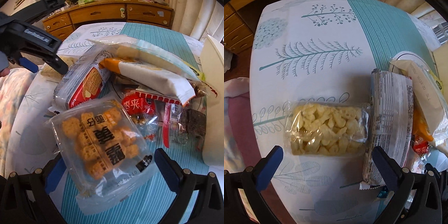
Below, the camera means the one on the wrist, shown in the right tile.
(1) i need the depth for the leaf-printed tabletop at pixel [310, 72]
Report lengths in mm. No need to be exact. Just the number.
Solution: 124
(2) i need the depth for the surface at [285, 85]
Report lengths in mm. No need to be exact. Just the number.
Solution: 120
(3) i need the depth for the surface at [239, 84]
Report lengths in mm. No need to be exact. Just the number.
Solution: 247
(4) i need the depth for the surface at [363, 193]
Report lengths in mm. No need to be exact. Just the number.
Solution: 136
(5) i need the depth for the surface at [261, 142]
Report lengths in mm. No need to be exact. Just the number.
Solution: 116
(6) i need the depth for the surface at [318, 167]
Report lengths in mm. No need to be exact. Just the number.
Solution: 126
